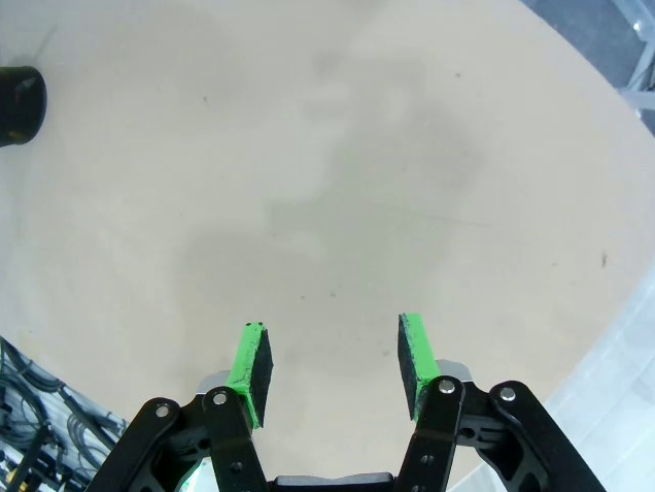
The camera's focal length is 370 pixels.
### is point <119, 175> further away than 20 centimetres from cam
Yep

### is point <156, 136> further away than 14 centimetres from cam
Yep

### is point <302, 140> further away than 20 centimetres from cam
Yep

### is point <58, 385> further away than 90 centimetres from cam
Nope

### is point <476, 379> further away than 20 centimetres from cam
Yep

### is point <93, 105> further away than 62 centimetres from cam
Nope

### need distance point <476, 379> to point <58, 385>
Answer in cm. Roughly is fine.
Approx. 69 centimetres

